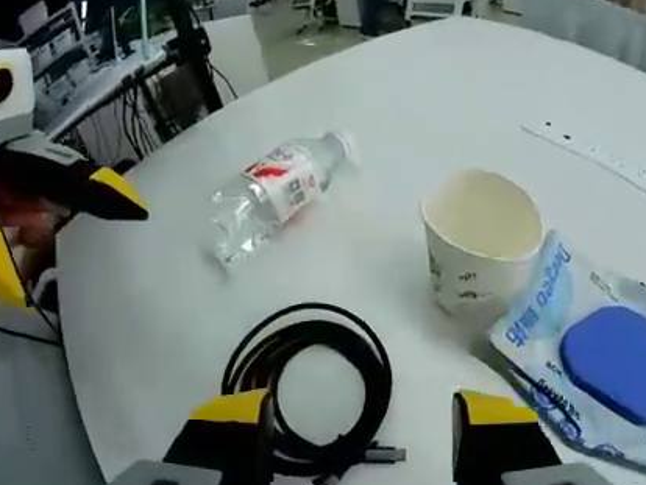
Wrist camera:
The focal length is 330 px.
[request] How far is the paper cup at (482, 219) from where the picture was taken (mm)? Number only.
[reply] 197
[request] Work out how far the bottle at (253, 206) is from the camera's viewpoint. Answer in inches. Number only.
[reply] 10.3
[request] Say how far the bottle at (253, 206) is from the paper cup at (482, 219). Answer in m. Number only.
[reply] 0.178
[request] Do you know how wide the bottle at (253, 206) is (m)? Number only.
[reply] 0.057
